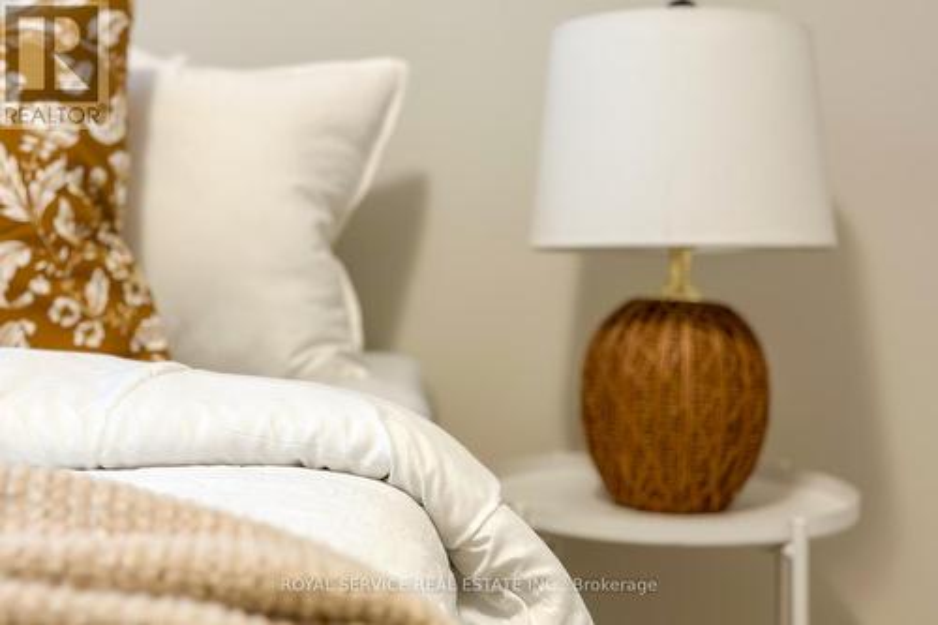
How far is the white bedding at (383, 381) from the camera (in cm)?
134.5
